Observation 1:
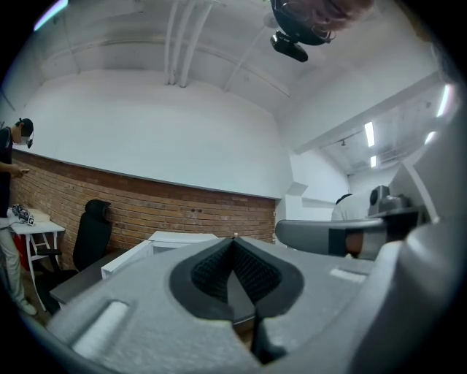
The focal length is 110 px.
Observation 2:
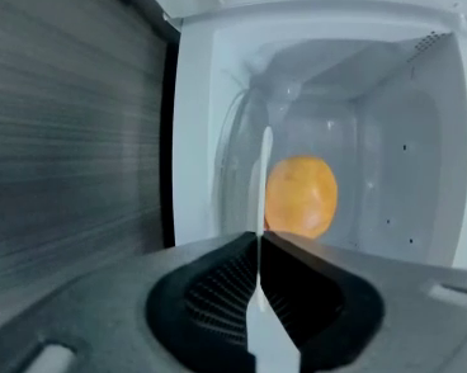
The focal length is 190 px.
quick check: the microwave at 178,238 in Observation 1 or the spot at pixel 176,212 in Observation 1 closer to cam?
The closer one is the microwave at 178,238 in Observation 1.
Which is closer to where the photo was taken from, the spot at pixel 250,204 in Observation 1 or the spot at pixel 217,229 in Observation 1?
It's the spot at pixel 217,229 in Observation 1.
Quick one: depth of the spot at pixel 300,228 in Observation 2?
About 15.2 cm from the camera.
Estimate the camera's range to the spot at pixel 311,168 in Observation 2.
Estimated at 13.9 cm.
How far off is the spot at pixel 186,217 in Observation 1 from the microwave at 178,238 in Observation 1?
43.4 cm
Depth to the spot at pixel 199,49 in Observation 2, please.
11.4 cm.
